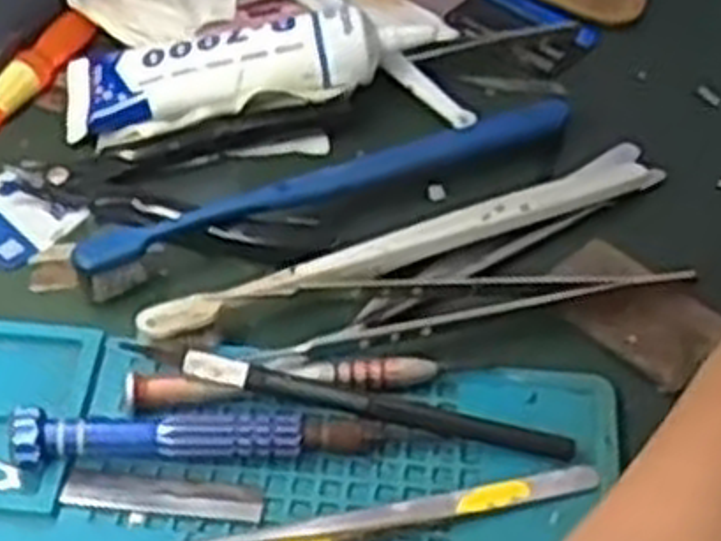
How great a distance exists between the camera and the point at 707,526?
0.985 feet

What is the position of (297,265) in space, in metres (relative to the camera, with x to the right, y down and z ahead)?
(-0.021, -0.002, 0.435)

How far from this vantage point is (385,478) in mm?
383

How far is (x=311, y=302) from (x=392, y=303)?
26mm

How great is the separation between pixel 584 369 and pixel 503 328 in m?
0.028

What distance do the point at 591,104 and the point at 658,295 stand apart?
10.0 centimetres

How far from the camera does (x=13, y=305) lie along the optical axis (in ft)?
1.396

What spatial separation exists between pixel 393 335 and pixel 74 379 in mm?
99

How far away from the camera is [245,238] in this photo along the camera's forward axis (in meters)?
0.444

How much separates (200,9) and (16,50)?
75 millimetres

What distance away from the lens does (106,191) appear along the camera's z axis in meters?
0.453

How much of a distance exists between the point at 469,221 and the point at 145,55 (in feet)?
0.463

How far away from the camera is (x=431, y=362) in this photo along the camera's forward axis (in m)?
0.405

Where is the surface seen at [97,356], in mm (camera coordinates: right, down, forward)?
(-82, 27, 407)

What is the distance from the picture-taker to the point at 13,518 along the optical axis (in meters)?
0.367

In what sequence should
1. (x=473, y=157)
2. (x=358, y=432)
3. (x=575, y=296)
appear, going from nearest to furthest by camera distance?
(x=358, y=432) < (x=575, y=296) < (x=473, y=157)

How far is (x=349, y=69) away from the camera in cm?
48.5

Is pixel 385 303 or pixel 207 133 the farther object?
pixel 207 133

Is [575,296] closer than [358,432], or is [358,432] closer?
[358,432]

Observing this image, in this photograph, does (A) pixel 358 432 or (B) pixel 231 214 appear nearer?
(A) pixel 358 432

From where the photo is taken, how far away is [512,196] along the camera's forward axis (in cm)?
44.7

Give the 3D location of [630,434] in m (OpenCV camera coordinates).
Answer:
(0.081, 0.049, 0.399)

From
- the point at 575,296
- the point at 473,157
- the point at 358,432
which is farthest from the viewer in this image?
the point at 473,157
